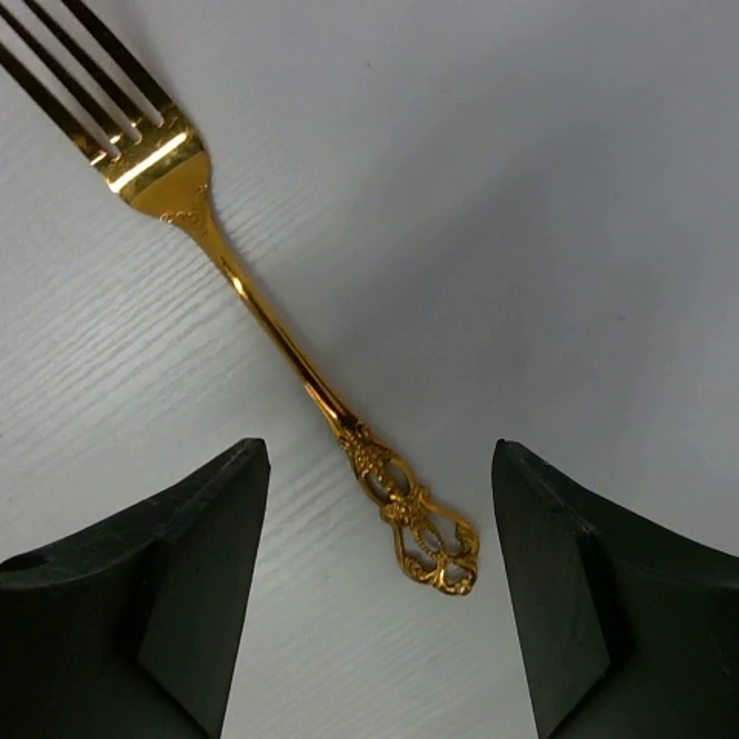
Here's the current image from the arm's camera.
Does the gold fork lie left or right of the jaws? left
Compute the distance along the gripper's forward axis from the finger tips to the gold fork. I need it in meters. 0.055m
